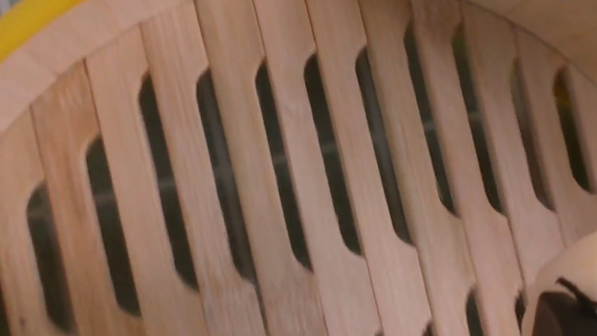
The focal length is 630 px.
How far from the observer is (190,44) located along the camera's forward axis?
0.179 metres

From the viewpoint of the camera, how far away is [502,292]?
180 millimetres

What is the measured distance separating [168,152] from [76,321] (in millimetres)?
49

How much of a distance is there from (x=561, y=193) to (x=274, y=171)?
0.283 feet

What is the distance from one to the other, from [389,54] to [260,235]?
0.065 metres

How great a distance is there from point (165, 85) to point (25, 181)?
0.140 ft

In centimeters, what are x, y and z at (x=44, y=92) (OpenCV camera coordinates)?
(-6.4, -1.9, 16.9)

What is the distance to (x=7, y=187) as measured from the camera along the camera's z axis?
0.167 metres

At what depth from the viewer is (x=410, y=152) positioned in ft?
0.603

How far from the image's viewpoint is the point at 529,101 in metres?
0.185

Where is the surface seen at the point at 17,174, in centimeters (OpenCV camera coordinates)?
(-7.0, 0.2, 16.8)

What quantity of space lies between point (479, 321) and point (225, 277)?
75 millimetres

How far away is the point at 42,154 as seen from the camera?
169 millimetres

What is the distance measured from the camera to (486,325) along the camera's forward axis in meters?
0.180

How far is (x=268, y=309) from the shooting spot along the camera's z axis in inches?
6.85

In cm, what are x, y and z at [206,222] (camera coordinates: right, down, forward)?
(-2.5, 1.5, 17.5)

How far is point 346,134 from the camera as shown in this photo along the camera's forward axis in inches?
7.18

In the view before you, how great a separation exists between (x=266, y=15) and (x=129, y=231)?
70mm
